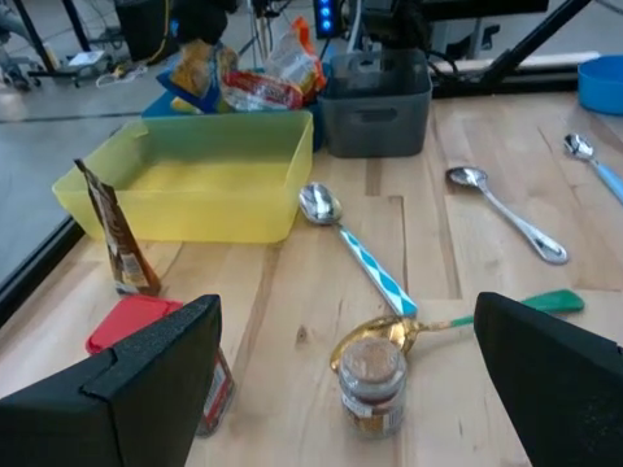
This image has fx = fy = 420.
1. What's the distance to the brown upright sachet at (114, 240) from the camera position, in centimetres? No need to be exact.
Roughly 35 centimetres from the viewpoint.
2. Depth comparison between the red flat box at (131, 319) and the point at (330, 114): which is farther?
Farther: the point at (330, 114)
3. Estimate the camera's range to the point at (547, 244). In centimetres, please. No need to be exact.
It's about 37 centimetres away.
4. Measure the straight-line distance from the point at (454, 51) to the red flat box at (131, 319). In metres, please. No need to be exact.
About 1.75 metres, straight-line.
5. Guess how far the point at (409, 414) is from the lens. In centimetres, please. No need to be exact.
I'd say 27 centimetres.
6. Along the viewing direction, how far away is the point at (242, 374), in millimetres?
About 311 millimetres.
